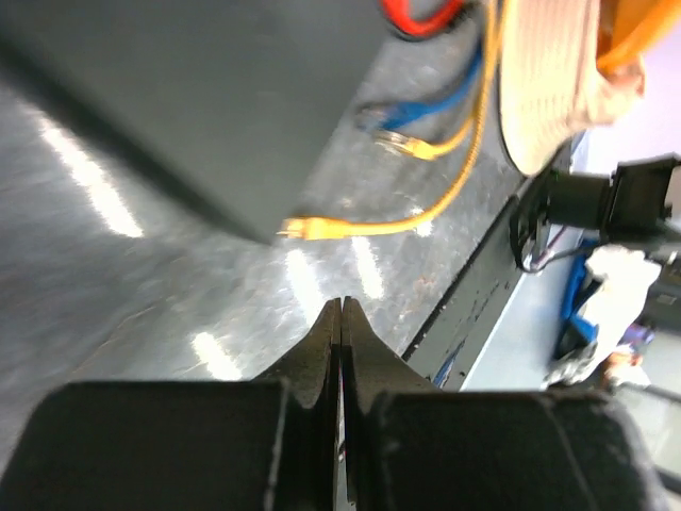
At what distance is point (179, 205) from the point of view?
0.447 feet

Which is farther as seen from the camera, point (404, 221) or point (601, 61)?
point (601, 61)

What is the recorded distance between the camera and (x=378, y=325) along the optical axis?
25.8 centimetres

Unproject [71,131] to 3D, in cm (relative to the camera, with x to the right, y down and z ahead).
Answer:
(-7.2, -3.3, 10.8)

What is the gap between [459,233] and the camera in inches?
12.97

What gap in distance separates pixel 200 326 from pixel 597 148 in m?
0.770

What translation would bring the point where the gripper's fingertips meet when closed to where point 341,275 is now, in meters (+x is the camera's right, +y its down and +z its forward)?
(-0.001, -0.009, 0.066)

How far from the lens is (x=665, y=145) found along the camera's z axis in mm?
643

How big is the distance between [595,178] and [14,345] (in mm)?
504

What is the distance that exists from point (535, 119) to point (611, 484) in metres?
0.387

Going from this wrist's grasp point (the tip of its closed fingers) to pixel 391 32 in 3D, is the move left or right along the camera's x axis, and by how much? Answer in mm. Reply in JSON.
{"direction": "right", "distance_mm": 24}

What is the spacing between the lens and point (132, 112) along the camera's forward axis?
0.095m

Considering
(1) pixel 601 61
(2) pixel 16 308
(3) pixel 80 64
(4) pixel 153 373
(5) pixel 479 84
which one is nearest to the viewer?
(3) pixel 80 64

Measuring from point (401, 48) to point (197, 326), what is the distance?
16.9 cm

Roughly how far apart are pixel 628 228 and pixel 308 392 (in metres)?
0.444

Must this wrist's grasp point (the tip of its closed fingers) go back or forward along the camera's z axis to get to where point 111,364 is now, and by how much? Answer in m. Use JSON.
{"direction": "back", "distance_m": 0.020}

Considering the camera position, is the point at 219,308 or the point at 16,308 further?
the point at 219,308

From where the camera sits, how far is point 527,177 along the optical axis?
0.441 m

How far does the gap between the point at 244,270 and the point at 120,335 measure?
0.050 metres

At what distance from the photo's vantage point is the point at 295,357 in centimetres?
9.4

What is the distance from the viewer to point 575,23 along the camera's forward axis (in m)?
0.305

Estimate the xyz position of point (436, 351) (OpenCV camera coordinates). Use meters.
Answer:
(0.073, 0.077, 0.339)

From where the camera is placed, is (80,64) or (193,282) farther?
(193,282)

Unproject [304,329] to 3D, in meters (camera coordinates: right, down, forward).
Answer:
(-0.020, 0.035, 0.201)

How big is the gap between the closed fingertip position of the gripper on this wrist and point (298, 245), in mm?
48

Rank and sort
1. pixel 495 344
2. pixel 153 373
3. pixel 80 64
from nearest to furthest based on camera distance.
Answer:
pixel 80 64
pixel 153 373
pixel 495 344

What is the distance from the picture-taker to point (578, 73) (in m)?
0.321
